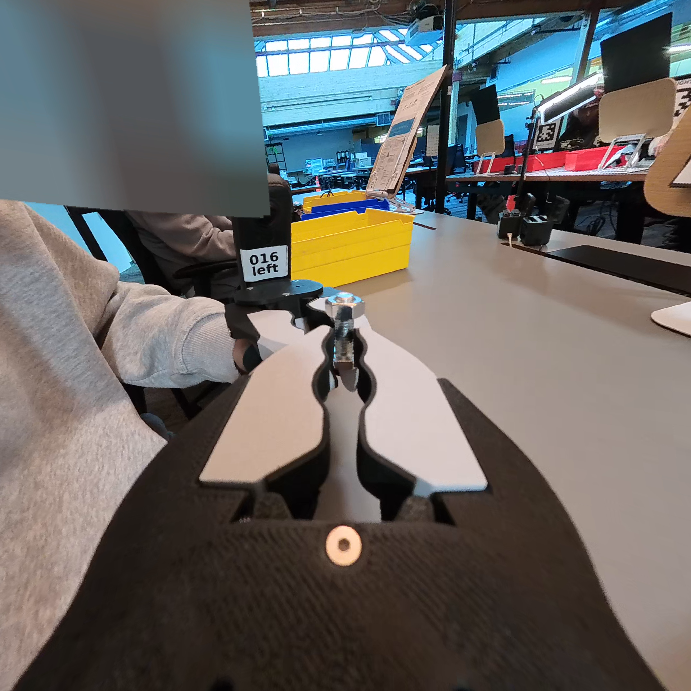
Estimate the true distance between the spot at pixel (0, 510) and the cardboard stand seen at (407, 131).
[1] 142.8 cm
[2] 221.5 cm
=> 1
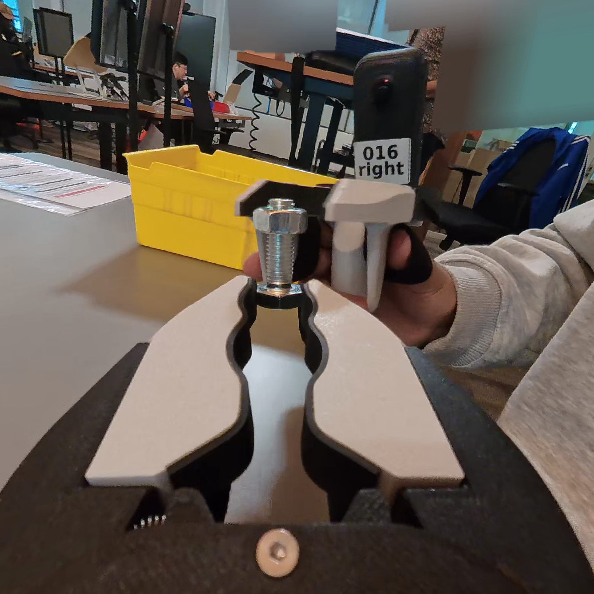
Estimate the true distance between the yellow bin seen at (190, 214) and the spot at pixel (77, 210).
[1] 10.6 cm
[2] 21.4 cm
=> 2
